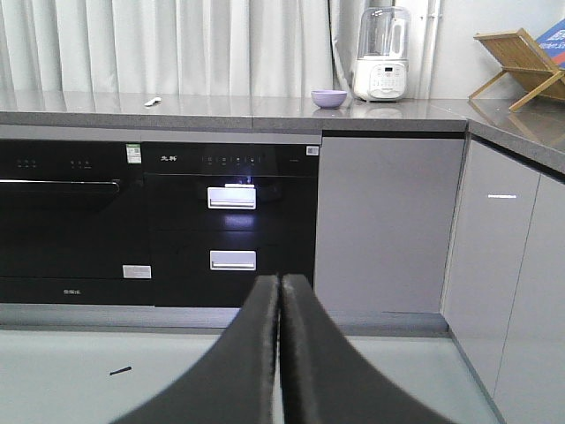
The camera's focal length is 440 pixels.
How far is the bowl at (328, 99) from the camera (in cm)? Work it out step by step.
True size ≈ 11.3 cm
Edges: (312, 99), (344, 99)
Size in the image = 344 − 312 = 32 px
Distance = focal length × true size ÷ size in the image = 440 × 11.3 ÷ 32 = 155.4 cm
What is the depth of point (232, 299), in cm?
163.2
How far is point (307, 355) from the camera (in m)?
0.08
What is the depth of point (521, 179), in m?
1.09
